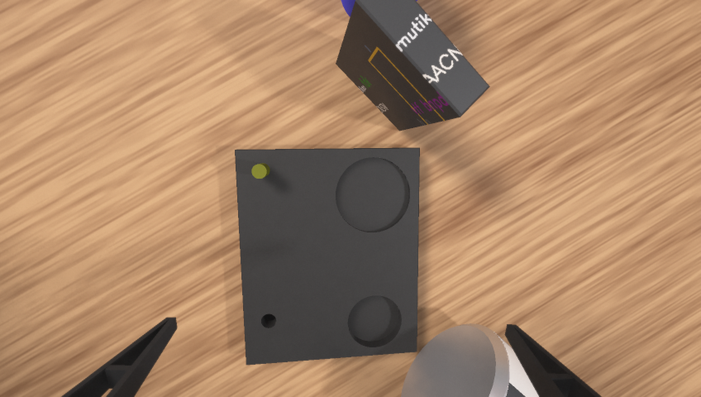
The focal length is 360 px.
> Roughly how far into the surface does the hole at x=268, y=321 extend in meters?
0.009
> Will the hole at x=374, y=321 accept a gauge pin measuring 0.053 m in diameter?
no
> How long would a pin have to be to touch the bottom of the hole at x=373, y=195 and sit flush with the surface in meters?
0.003
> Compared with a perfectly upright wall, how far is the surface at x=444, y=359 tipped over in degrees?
0
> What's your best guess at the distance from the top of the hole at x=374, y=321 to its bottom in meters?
0.007
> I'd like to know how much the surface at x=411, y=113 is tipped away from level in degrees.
90
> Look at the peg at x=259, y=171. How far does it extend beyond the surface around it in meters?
0.016
